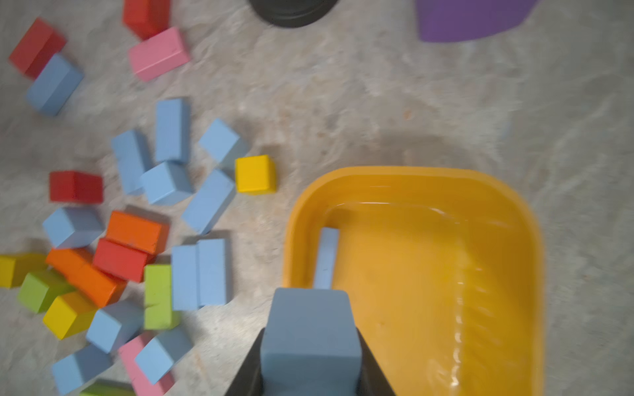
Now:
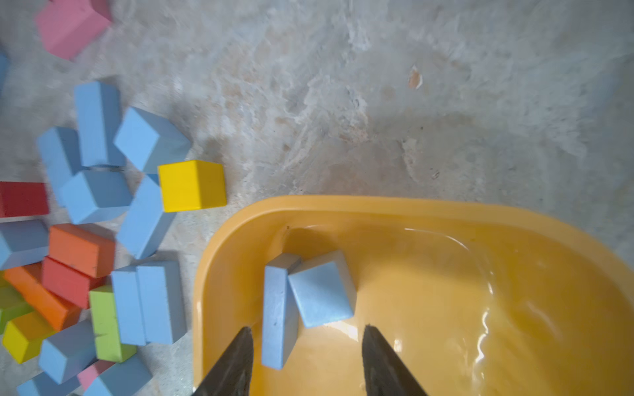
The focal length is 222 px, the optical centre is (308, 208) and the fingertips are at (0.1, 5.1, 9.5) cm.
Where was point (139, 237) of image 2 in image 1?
[202, 217]
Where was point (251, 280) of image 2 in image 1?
[306, 240]
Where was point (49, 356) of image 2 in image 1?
[101, 325]
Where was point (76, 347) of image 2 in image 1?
[127, 317]
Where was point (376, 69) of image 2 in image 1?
[384, 107]
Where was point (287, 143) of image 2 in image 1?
[325, 150]
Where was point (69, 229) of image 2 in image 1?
[128, 214]
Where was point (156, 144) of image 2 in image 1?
[235, 144]
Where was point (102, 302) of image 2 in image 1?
[157, 275]
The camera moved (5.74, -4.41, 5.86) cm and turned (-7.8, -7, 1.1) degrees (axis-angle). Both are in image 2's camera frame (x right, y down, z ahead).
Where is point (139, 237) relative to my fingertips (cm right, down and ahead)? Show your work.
Match in image 1: (202, 217)
Lens distortion: small
Without the rotation = (202, 217) rotated by (7.8, 7, -1.1) degrees = (233, 189)
Parallax in x = 233 − 139 = 94 px
Pixels from centre = 233 − 308 = -75 px
Depth = (focal length × move right − pixels from centre × move ahead) ÷ parallax = (222 × 5.74 − (-75) × 5.86) ÷ 94 = (1274.28 − (-439.5)) ÷ 94 = 1713.78 ÷ 94 = 18.2 cm
Right of the camera ≈ -13.8 cm
Down from the camera ≈ 2.2 cm
Offset = (right, down, depth) − fingertips = (-13.8, 2.2, 18.2) − (0.1, 5.1, 9.5) = (-13.9, -2.9, 8.7) cm
Between the fingers? no
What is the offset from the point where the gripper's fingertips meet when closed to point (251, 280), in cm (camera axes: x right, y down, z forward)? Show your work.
Match in image 1: (306, 240)
Lens distortion: small
Without the rotation = (306, 240) rotated by (7.8, 7, -1.1) degrees = (333, 209)
Parallax in x = 333 − 251 = 82 px
Pixels from centre = 333 − 308 = 25 px
Depth = (focal length × move right − pixels from centre × move ahead) ÷ parallax = (222 × 5.74 − 25 × 5.86) ÷ 82 = (1274.28 − 146.5) ÷ 82 = 1127.78 ÷ 82 = 13.8 cm
Right of the camera ≈ -3.5 cm
Down from the camera ≈ 4.1 cm
Offset = (right, down, depth) − fingertips = (-3.5, 4.1, 13.8) − (0.1, 5.1, 9.5) = (-3.6, -1.0, 4.3) cm
Between the fingers? no
